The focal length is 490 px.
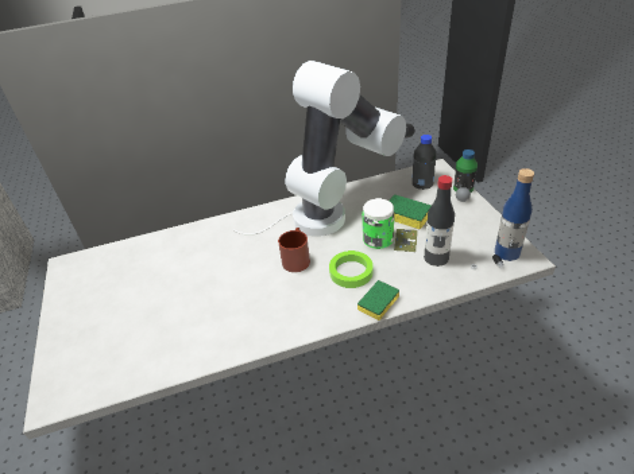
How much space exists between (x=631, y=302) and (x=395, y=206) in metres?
1.21

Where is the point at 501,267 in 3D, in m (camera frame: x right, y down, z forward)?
(0.430, 0.070, 1.144)

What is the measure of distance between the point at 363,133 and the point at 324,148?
5.01 inches

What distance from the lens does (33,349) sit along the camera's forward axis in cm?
192.7

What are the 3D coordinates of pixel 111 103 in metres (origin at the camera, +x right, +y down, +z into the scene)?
(-0.616, -0.402, 1.450)

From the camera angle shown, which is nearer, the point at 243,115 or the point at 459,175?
the point at 459,175

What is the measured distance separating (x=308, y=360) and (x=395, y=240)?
0.74m

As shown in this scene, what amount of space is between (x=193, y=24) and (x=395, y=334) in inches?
49.82

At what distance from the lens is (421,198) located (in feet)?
4.54

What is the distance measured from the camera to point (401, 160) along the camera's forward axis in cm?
277.5

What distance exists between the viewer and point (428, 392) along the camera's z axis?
166.0 cm

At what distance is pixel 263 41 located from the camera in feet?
4.87

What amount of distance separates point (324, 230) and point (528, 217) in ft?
1.60

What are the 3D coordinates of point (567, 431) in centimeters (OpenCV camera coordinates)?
(77.9, 60.6, 152.4)

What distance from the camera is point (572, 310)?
1.88 meters

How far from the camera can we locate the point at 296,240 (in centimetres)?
121.5

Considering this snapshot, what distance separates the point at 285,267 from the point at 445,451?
0.82m

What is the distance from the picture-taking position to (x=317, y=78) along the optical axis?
1.09m

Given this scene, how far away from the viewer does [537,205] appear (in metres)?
2.38
